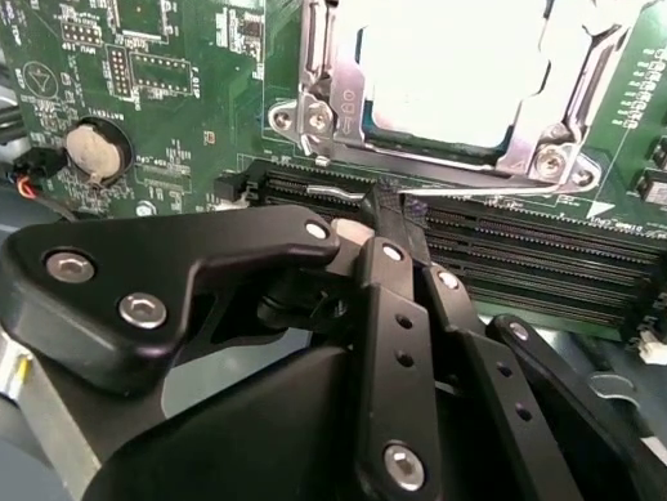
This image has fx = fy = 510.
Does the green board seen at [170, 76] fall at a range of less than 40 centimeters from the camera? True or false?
true

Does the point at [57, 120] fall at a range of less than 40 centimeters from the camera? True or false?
true

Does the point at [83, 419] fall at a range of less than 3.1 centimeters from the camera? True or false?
false

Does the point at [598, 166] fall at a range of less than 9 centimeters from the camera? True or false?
false

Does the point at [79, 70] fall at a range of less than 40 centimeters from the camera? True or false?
true

